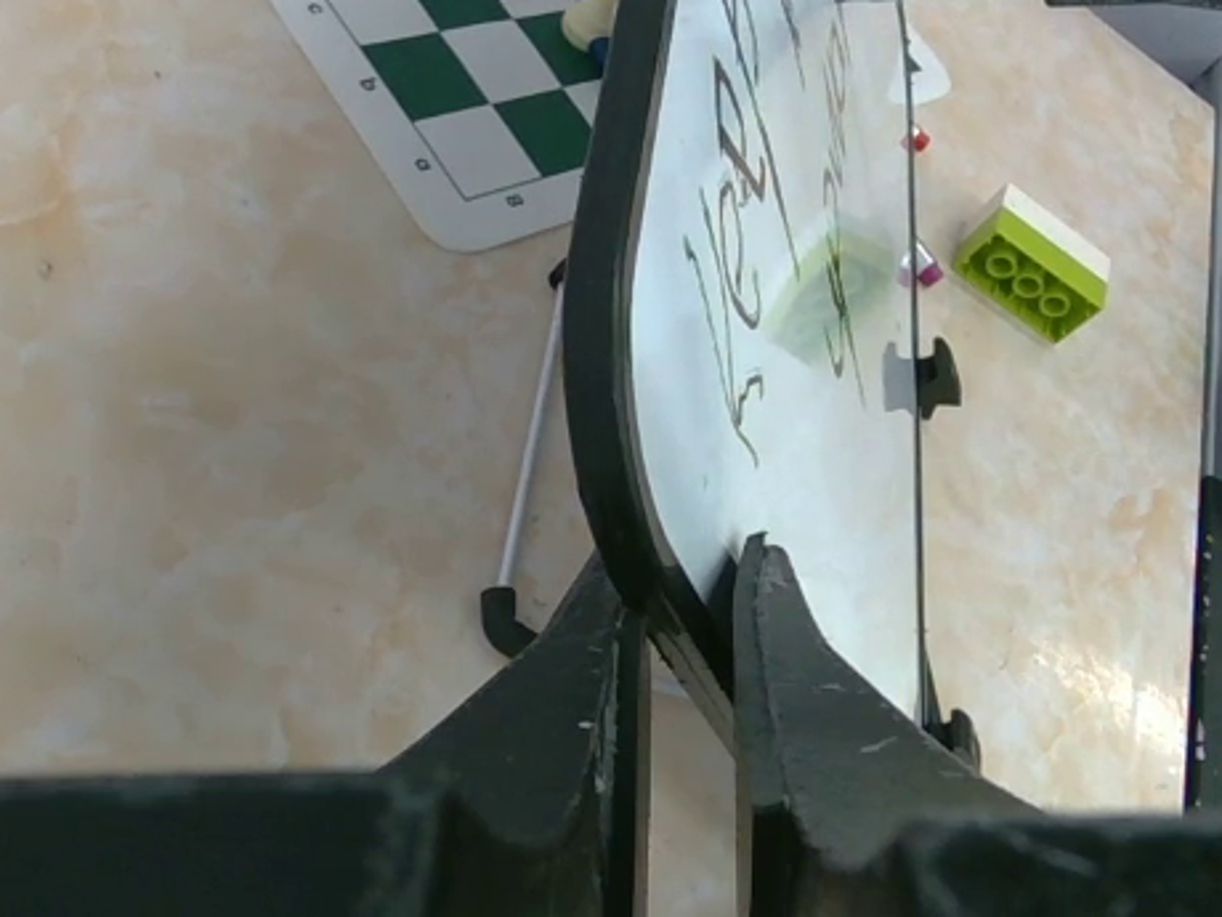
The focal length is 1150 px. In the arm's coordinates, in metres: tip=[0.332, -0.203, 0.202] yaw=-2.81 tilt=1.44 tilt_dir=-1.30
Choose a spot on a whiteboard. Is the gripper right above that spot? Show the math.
Whiteboard: at (750, 309)
Where the gripper would land: (376, 857)
Offset right in the picture ≈ 0.007 m
Offset up in the picture ≈ 0.041 m
Picture right, in the arm's axes = (cos(yaw), sin(yaw)) = (cos(-2.81), sin(-2.81)) = (-0.946, -0.326)
Picture up, in the arm's axes = (-sin(yaw), cos(yaw)) = (0.326, -0.946)
Move = offset right * picture right + offset up * picture up = 0.007 * (-0.946, -0.326) + 0.041 * (0.326, -0.946) = (0.007, -0.041) m
Target = tip + move = (0.332, -0.203) + (0.007, -0.041) = (0.339, -0.244) m
Length of the move = sqrt(0.007^2 + (-0.041)^2) = 0.042 m
Lined up (within 0.02 m)? 0.042 >= 0.02, so no
